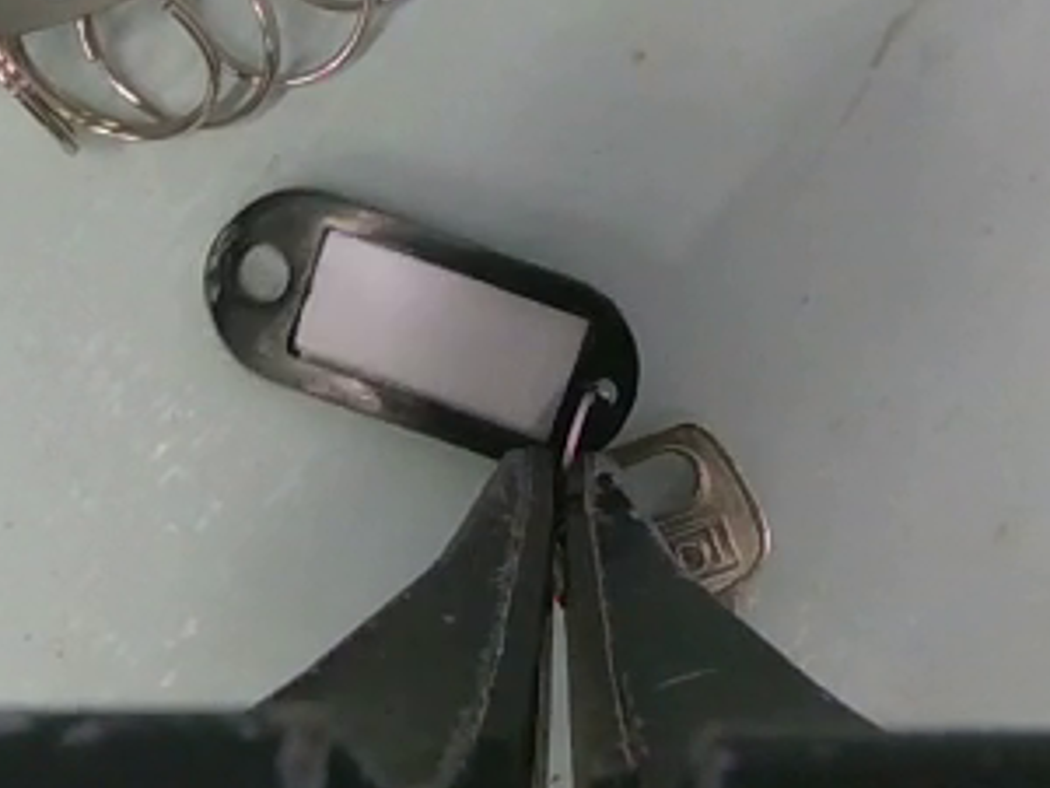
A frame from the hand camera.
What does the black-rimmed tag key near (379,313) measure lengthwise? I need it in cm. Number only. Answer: 4.8
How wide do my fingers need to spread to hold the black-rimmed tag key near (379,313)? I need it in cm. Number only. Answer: 2.1
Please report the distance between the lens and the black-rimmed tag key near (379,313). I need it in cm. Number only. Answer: 14.9
